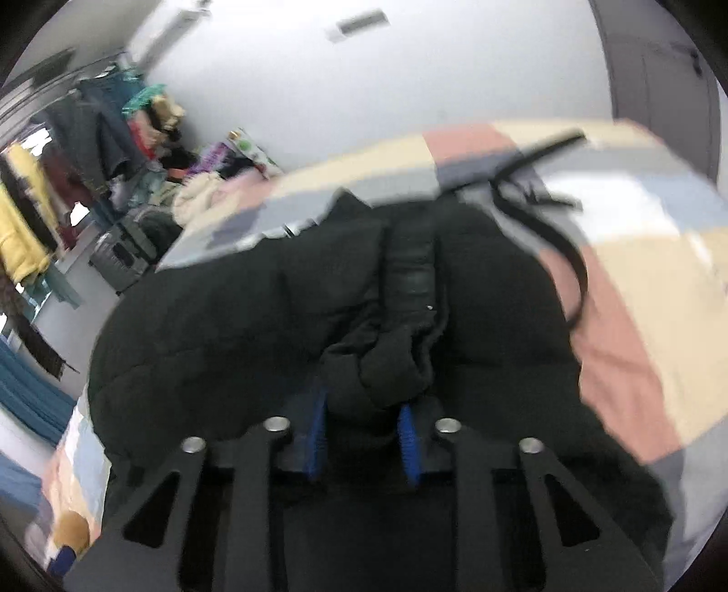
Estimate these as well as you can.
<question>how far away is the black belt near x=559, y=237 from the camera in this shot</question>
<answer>Approximately 24.9 centimetres.</answer>
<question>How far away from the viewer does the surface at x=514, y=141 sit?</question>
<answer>Approximately 45.9 centimetres.</answer>
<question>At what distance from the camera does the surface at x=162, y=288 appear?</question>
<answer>Approximately 16.1 centimetres.</answer>
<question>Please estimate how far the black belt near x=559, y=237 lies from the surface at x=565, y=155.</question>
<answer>Approximately 29.6 centimetres.</answer>
